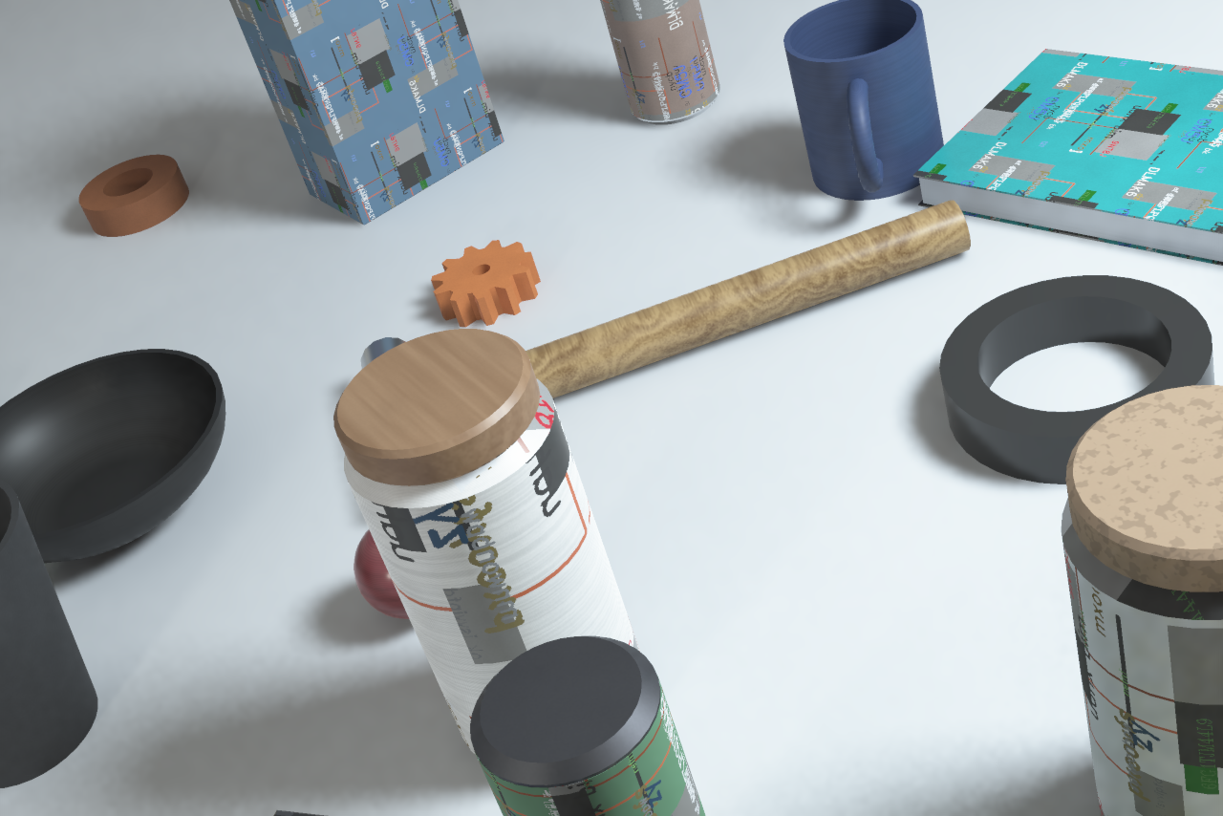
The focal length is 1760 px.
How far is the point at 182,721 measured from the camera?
704mm

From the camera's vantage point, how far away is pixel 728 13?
1092 millimetres

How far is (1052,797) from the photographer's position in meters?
0.569

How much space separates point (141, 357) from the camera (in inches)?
34.10

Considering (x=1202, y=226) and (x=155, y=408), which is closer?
(x=1202, y=226)

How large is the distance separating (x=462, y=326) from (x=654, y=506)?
0.193 metres

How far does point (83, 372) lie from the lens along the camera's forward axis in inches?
34.27

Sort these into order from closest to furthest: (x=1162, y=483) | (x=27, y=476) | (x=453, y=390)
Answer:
(x=1162, y=483) < (x=453, y=390) < (x=27, y=476)

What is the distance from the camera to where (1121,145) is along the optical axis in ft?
2.719

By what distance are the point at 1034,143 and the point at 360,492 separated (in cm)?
43.1

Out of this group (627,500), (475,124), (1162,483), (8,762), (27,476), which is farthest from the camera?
(475,124)

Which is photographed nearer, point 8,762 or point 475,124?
point 8,762

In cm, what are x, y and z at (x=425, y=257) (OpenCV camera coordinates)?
(-10.0, -8.1, 94.9)

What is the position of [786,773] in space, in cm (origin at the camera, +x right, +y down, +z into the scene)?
(6.0, 12.6, 60.5)

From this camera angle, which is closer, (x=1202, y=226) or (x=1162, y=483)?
(x=1162, y=483)

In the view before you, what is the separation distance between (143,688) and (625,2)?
451 mm

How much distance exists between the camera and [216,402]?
811 millimetres

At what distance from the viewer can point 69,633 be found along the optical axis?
70.4 centimetres

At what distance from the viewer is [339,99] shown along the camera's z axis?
0.956m

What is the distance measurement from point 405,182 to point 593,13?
21.9cm

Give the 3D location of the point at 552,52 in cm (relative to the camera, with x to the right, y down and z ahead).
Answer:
(-3.7, -22.5, 111.3)

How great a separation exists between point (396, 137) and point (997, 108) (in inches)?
13.04

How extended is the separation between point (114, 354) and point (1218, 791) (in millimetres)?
580
